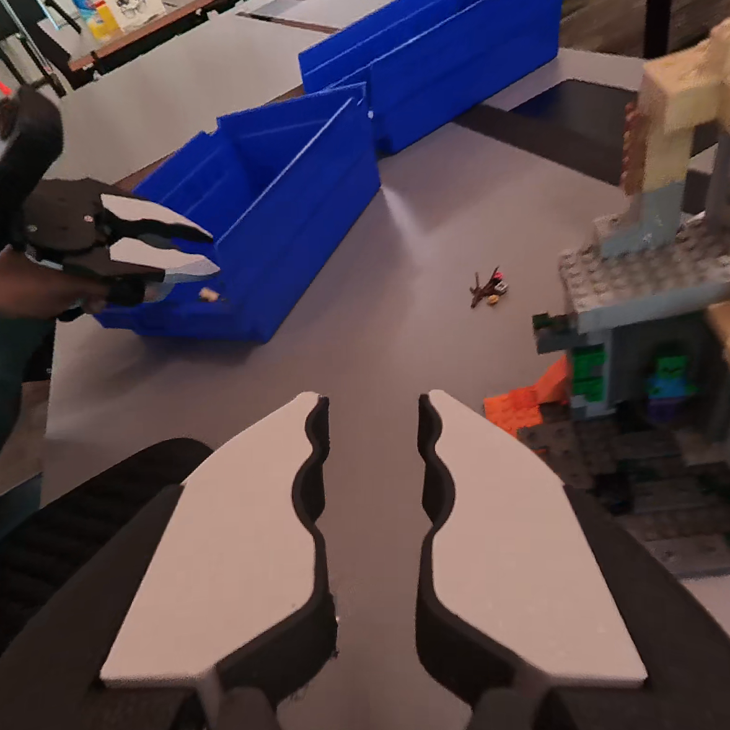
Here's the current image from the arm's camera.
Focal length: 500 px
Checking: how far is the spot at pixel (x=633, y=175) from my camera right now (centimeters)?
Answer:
21.8
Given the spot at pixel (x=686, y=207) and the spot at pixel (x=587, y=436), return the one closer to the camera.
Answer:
spot at pixel (x=587, y=436)
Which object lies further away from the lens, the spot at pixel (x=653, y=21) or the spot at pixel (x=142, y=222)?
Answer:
spot at pixel (x=653, y=21)
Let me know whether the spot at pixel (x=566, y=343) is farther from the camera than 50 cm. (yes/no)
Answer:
no
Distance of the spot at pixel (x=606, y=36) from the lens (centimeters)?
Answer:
276.9
